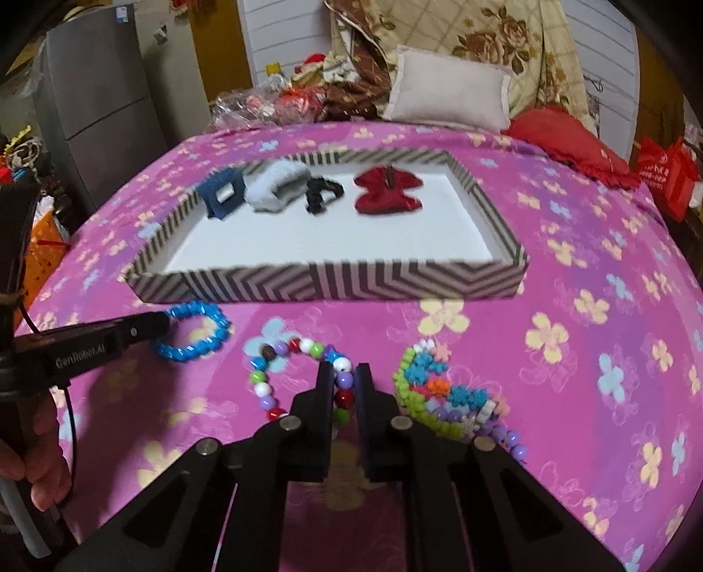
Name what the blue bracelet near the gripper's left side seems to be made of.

Shiny beads, probably plastic or glass

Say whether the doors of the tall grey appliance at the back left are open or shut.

Shut

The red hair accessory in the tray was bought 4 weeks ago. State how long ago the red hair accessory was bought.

4 weeks ago

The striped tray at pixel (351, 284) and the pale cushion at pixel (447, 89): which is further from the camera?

the pale cushion

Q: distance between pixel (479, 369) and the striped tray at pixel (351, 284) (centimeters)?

9.7 centimeters

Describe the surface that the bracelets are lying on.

They are lying on a pink and purple cloth with a flower pattern.

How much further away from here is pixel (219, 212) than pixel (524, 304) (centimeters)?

11.7 centimeters

